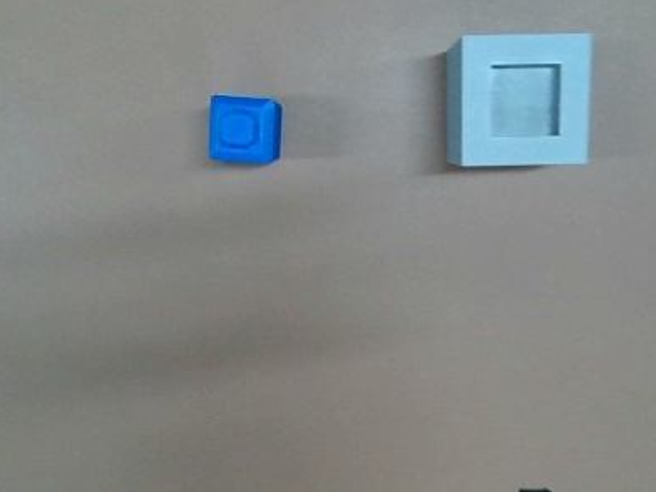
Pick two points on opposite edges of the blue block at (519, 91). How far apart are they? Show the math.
True size ≈ 8.9 cm
Opposite edges: (519, 35), (519, 164)
Size in the image = 164 - 35 = 129 px
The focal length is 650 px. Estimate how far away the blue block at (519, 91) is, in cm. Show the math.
Distance = focal length * true size / size in the image = 650 * 8.9 / 129 = 44.8 cm
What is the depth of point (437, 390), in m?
0.575
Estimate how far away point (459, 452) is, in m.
0.586
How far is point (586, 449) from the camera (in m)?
0.589
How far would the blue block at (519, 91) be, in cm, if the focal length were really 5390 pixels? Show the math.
Distance = focal length * true size / size in the image = 5390 * 8.9 / 129 = 371.9 cm
